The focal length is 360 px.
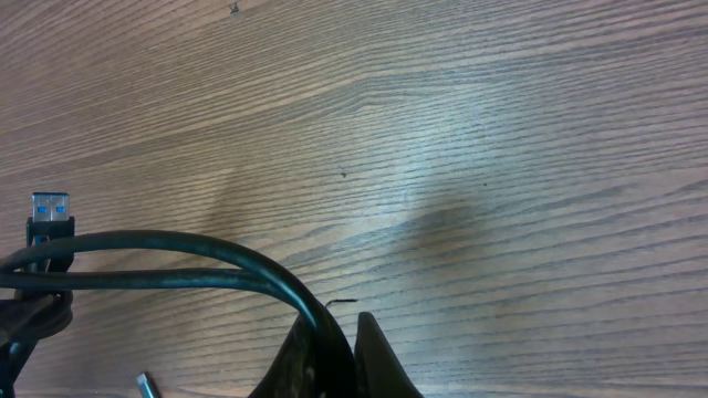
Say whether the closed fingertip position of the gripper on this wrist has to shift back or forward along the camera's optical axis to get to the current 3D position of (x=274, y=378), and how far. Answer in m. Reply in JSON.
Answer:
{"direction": "back", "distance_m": 0.034}

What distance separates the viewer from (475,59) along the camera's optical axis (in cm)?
24.0

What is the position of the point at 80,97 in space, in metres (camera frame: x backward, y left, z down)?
(-0.327, 0.249, -0.091)

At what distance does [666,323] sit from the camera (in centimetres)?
21.4

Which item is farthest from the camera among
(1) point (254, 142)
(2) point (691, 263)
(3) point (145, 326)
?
(3) point (145, 326)

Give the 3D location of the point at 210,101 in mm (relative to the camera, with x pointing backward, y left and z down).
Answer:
(-292, 114, -78)

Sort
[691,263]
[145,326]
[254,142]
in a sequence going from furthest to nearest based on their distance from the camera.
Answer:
[145,326] > [254,142] > [691,263]

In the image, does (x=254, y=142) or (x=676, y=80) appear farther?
(x=254, y=142)

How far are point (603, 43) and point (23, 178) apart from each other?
498 mm

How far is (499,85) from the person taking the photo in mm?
236

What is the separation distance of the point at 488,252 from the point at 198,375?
25.3 centimetres

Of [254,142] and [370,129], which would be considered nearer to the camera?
[370,129]

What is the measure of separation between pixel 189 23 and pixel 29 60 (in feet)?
0.60

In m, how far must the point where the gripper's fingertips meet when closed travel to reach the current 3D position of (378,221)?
0.17

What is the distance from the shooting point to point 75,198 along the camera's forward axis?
330 millimetres

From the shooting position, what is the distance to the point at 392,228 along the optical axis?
0.838ft

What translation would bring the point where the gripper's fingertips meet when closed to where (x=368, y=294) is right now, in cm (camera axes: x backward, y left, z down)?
(-16.5, -1.3, 3.6)

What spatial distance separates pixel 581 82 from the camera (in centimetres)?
22.4

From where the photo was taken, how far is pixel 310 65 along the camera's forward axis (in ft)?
0.88

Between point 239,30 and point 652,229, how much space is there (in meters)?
0.32

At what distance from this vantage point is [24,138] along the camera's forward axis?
0.34m

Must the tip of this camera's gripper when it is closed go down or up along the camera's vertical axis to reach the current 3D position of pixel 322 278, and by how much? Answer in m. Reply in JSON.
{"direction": "down", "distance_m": 0.026}

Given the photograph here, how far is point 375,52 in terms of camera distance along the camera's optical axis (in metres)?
0.26

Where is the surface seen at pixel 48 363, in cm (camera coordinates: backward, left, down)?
(-34.1, 29.0, 15.9)

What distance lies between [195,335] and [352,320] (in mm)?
138

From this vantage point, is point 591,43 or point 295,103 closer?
point 591,43

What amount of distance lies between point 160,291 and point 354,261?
0.573 ft
